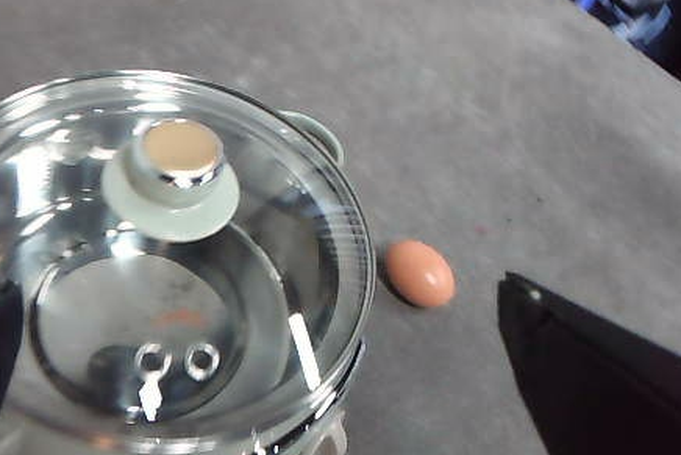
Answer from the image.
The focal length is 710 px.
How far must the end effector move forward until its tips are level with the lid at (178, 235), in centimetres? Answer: 19.4 centimetres
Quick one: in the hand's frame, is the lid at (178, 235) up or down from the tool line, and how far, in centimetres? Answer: 8.4 centimetres down
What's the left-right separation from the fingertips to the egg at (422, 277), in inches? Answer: 4.8 inches right
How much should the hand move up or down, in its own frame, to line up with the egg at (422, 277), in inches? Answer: 8.1 inches down
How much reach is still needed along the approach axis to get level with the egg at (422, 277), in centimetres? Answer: 36.1 centimetres
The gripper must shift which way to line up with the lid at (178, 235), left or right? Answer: left
